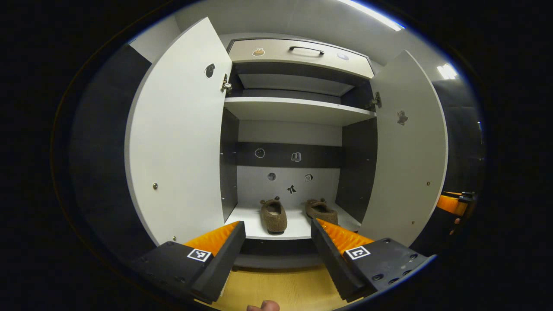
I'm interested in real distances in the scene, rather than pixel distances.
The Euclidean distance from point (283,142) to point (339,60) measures 47.6 cm.
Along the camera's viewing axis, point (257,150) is 62.2 cm out.
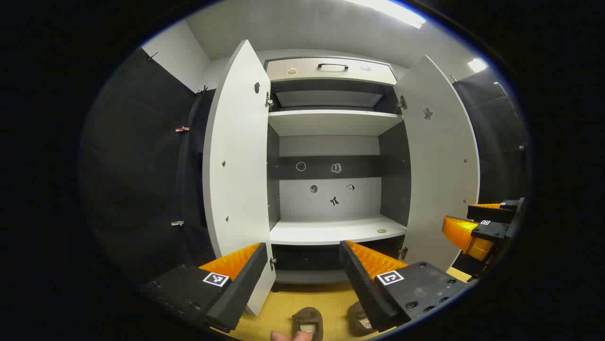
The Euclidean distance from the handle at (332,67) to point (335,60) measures 6.5 cm.
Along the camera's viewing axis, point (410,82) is 30.6 cm out.
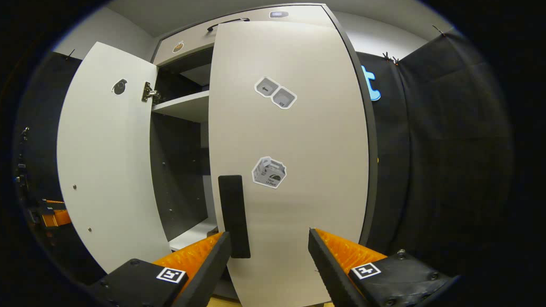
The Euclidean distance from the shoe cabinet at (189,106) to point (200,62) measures 16.1 cm.
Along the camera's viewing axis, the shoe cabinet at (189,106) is 38.7 cm out.
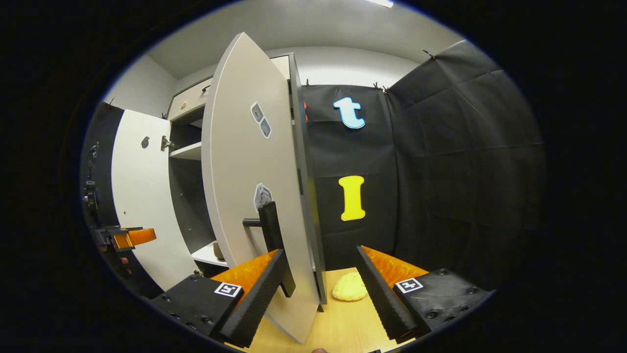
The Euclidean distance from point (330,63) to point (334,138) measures 86.3 cm.
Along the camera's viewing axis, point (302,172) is 35.2 cm out.
